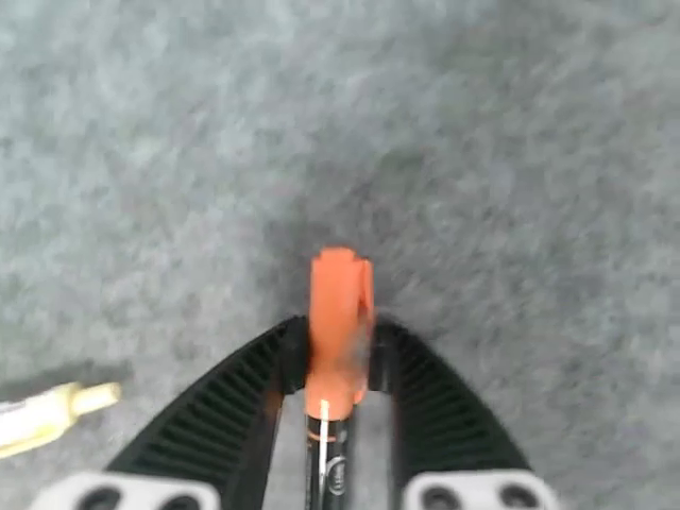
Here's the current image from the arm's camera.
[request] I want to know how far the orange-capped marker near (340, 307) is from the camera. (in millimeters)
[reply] It's about 113 mm away.
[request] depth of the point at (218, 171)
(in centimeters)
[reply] The depth is 11.7 cm.
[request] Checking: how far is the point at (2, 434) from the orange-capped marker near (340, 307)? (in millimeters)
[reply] I get 92 mm.
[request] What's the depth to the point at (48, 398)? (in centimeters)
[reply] That's 12.0 cm.
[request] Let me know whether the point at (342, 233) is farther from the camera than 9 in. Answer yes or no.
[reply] no
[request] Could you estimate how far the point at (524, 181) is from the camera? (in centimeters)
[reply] 11.3 cm.
